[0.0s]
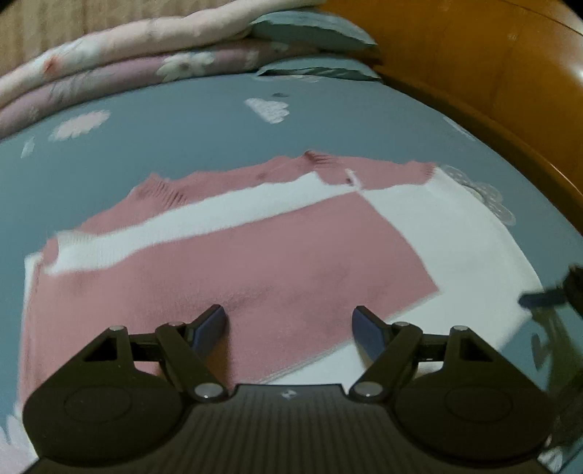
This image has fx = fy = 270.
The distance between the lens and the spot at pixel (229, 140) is 349 mm.
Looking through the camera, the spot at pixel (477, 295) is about 181 mm away.
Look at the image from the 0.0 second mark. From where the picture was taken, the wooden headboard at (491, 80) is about 454 mm away.
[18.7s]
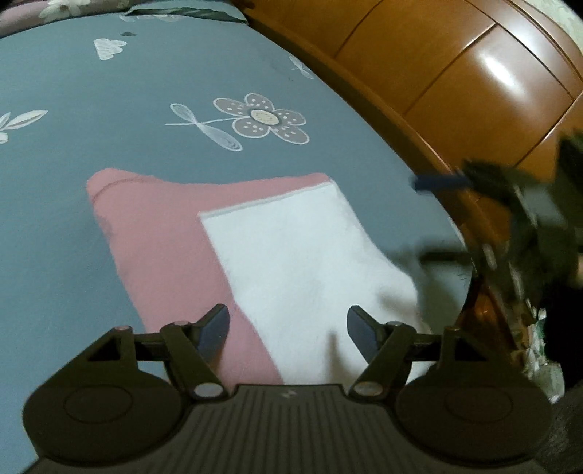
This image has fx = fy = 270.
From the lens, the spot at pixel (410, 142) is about 539 mm away.
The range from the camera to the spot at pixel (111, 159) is 228 mm.
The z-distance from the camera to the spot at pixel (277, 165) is 334 mm.
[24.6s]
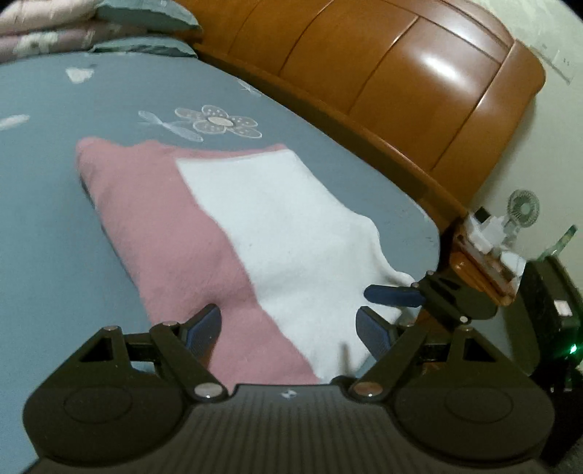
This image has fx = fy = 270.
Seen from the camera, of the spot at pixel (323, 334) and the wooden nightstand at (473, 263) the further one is the wooden nightstand at (473, 263).
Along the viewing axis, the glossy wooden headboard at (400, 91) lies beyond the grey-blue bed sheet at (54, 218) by 381 mm.
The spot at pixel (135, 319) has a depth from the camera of 140 mm.
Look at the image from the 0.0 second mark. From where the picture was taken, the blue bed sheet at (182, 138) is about 347 mm away.
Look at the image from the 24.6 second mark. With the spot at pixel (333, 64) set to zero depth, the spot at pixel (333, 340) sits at -413 mm.
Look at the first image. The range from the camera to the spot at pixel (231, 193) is 228 mm.
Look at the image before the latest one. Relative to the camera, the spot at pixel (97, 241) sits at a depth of 182 mm.
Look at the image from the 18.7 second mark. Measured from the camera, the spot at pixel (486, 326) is 370 mm away.
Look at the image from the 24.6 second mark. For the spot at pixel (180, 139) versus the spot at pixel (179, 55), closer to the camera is the spot at pixel (180, 139).
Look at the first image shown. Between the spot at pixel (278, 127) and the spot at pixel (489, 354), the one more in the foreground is the spot at pixel (489, 354).
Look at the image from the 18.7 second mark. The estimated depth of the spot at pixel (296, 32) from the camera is 639 mm.
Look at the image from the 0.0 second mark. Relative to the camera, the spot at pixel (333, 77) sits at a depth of 739 mm.
